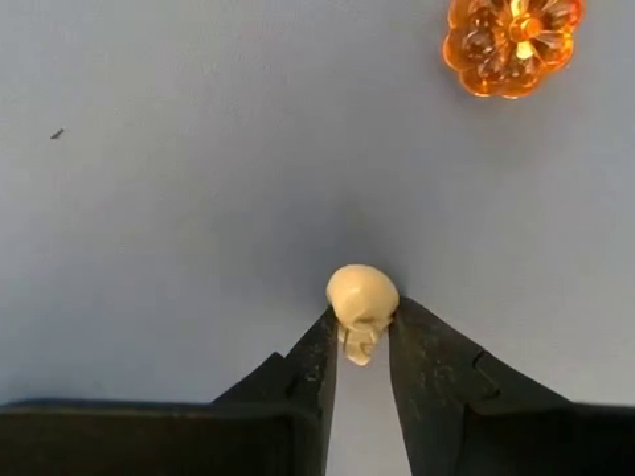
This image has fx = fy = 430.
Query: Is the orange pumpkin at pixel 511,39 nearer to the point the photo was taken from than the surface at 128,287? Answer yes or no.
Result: yes
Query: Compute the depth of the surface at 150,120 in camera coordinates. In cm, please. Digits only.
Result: 9.4
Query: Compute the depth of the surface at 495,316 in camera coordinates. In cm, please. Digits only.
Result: 11.2
